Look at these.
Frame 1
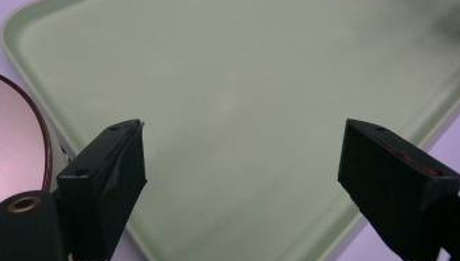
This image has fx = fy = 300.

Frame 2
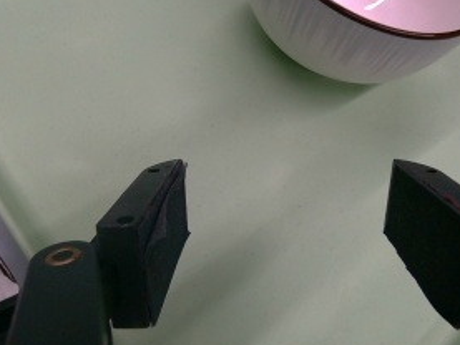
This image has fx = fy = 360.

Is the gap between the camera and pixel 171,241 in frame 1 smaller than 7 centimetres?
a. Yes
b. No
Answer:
b.
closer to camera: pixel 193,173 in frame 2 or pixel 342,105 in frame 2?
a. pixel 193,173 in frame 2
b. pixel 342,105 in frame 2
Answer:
a.
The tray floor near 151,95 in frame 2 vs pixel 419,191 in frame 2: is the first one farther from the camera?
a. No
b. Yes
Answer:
b.
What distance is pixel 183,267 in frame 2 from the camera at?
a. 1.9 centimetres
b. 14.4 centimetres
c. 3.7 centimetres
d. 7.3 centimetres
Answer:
b.
